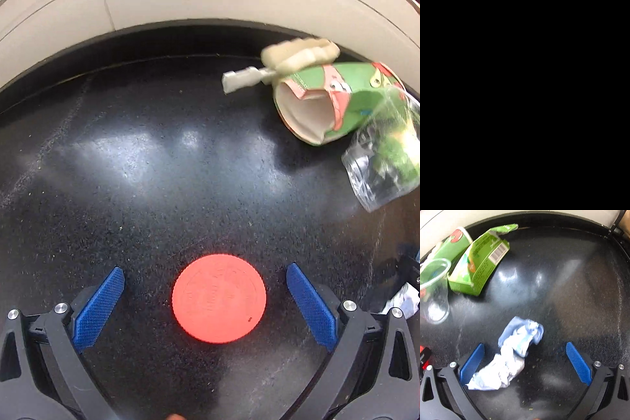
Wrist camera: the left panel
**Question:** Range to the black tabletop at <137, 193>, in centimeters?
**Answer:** The depth is 12.9 centimeters.

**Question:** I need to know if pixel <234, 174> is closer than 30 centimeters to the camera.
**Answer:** Yes

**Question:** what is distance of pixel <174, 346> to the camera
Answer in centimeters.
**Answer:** 10.5 centimeters, roughly.

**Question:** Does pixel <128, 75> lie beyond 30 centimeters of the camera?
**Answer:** No

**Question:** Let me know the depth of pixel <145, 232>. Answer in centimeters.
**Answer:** Roughly 12.2 centimeters from the viewpoint.

